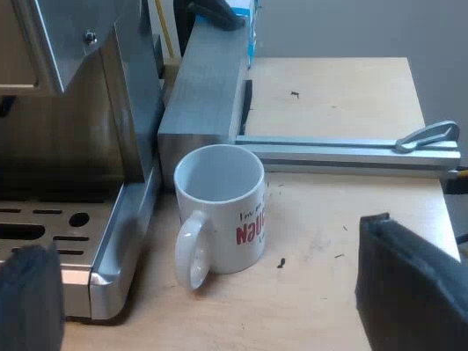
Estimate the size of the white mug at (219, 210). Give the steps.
Physical span ≈ 12.0 cm
Opposite edges: (219, 144), (220, 273)
Span in the image = √((220 − 219)² + (273 − 144)²) = 129 px
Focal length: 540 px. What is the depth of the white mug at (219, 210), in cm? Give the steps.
Depth = focal length × physical span ÷ span in the image = 540 × 12.0 ÷ 129 = 50.2 cm
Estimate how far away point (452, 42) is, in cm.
134.1
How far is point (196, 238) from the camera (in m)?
0.444
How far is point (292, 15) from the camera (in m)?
1.379
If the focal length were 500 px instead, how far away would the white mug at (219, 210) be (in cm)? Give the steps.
Depth = focal length × physical span ÷ span in the image = 500 × 12.0 ÷ 129 = 46.5 cm
